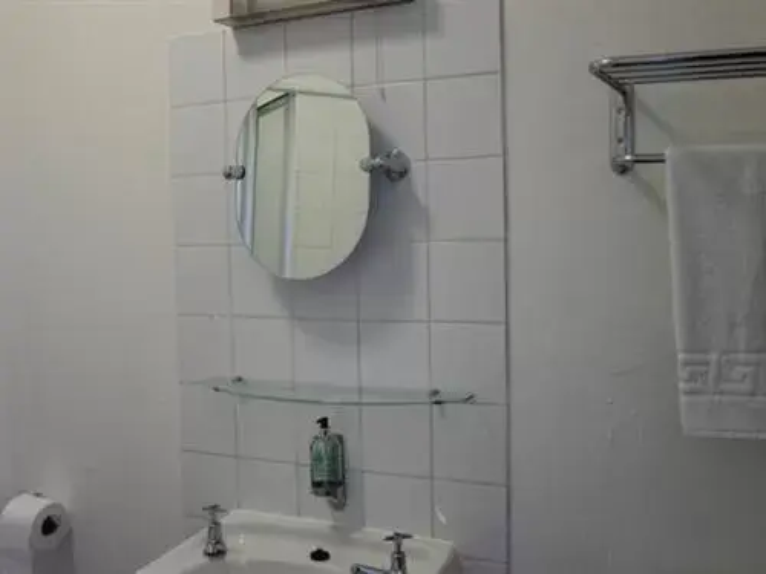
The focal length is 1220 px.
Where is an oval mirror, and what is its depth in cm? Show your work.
Pixel: (302, 176)
Opposite edges: (296, 277), (308, 75)
Apparent span = sqrt((308 - 296)^2 + (277 - 75)^2) = 202 px
Physical span: about 38.9 cm
Distance from the camera = focal length * physical span / apparent span = 1220 * 38.9 / 202 = 234.9 cm
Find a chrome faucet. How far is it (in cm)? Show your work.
Pixel: (215, 533)
Opposite edges: (215, 504), (215, 557)
Apparent span = 557 - 504 = 53 px
Physical span: about 10.3 cm
Distance from the camera = focal length * physical span / apparent span = 1220 * 10.3 / 53 = 237.1 cm
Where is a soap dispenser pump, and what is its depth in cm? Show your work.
Pixel: (328, 466)
Opposite edges: (324, 417), (333, 507)
Apparent span = sqrt((333 - 324)^2 + (507 - 417)^2) = 90 px
Physical span: about 17.3 cm
Distance from the camera = focal length * physical span / apparent span = 1220 * 17.3 / 90 = 234.5 cm
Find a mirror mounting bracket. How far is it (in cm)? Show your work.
Pixel: (388, 164)
Opposite edges: (359, 164), (411, 166)
Apparent span = sqrt((411 - 359)^2 + (166 - 164)^2) = 52 px
Physical span: about 9.7 cm
Distance from the camera = focal length * physical span / apparent span = 1220 * 9.7 / 52 = 227.6 cm
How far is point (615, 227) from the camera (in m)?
2.160
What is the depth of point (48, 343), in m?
2.678
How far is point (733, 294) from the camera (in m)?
1.994
